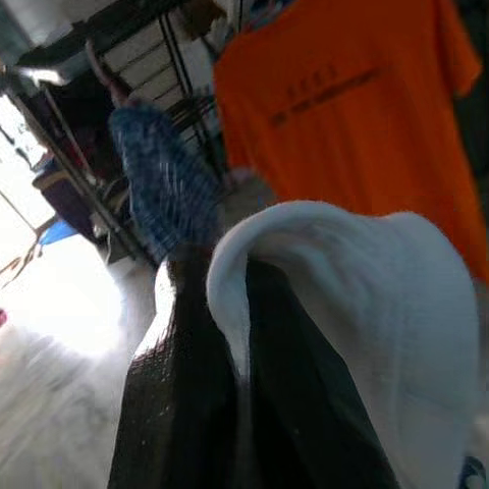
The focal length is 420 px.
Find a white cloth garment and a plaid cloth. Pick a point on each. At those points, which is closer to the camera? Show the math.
White cloth garment: pixel (383, 285), depth ~ 8.7 cm
Plaid cloth: pixel (173, 188), depth ~ 69.7 cm
Comparison: 8.7 < 69.7
Closer to the camera: white cloth garment
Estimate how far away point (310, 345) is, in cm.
6.1
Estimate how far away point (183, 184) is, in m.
0.691
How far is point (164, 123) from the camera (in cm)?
66.8
